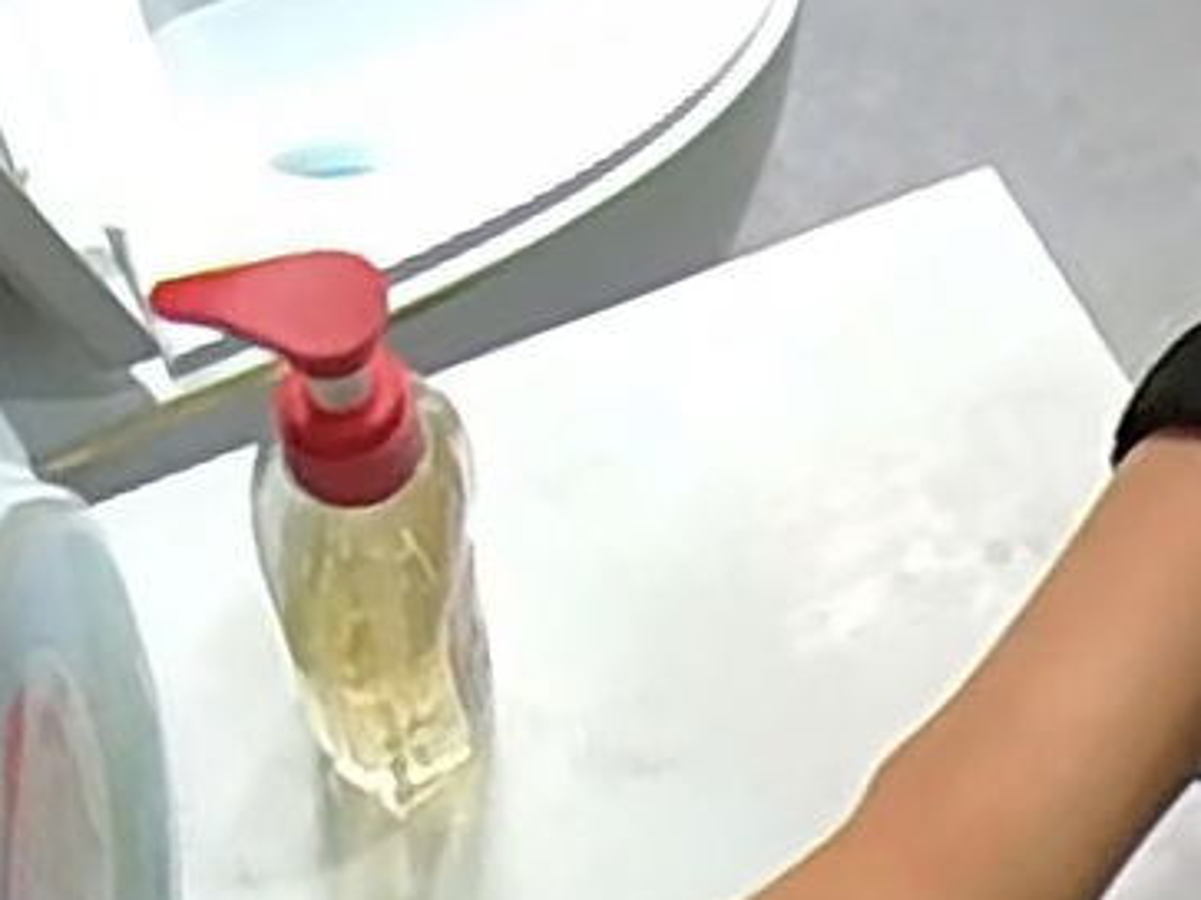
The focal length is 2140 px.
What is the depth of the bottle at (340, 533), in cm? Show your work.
Edges: (226, 266), (430, 801)
True size ≈ 12.2 cm
Apparent size = √((430 − 226)² + (801 − 266)²) = 573 px
Depth = focal length × true size / apparent size = 2140 × 12.2 / 573 = 45.6 cm
